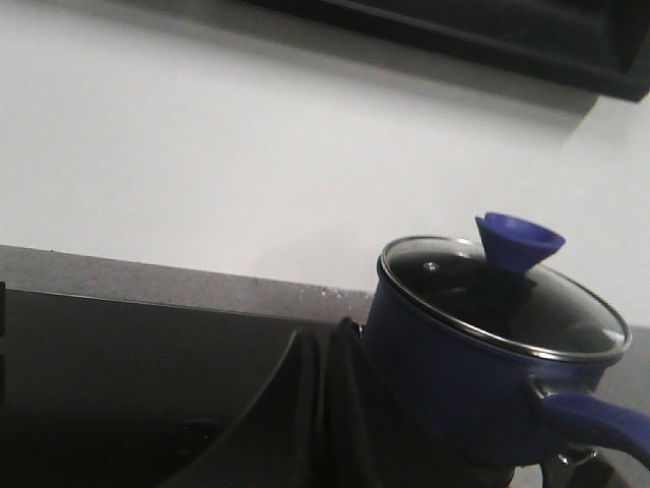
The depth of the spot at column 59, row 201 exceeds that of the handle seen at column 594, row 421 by 0.314 meters.
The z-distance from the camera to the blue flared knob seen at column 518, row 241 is 0.314 meters.
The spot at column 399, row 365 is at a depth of 0.322 meters.
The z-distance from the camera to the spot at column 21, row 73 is 0.499 meters.
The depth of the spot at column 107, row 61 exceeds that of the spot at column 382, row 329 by 0.168 meters.
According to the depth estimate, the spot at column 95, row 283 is 0.527 meters from the camera.
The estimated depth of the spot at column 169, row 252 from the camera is 0.592 meters.
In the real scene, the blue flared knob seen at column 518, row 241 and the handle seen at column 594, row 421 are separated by 0.112 meters, point to point.
